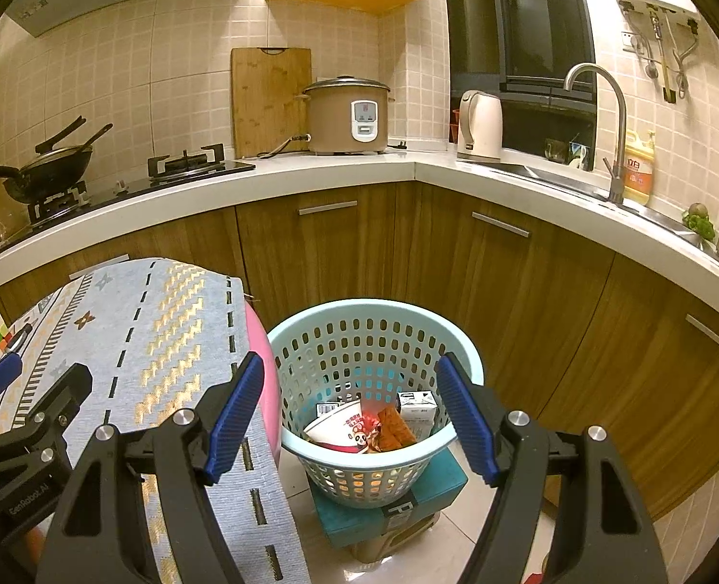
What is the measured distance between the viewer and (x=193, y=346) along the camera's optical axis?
0.825ft

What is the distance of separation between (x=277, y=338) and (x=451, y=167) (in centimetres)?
52.8

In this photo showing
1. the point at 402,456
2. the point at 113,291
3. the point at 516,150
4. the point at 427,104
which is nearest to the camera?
the point at 402,456

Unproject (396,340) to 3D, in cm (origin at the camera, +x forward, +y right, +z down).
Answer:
(44.6, 5.6, 7.3)

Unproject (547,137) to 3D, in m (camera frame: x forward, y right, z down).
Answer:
(0.843, 0.714, -0.574)

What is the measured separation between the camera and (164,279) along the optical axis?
0.341 metres

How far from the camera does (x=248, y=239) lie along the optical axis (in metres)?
0.558

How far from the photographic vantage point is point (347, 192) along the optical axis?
2.080 feet

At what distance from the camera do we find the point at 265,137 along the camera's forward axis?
941 mm

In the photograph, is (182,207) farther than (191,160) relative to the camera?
No

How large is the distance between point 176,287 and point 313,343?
0.690 ft

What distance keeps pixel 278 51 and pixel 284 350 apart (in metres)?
1.080

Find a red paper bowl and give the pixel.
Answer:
(342, 429)

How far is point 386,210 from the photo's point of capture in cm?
71.6

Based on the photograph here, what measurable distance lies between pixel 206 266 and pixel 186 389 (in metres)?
0.384

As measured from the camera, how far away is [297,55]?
2.784 feet

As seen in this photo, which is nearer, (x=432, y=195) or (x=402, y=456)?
(x=402, y=456)

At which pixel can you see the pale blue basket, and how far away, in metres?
(378, 460), 0.217 metres

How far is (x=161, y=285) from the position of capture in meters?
0.334
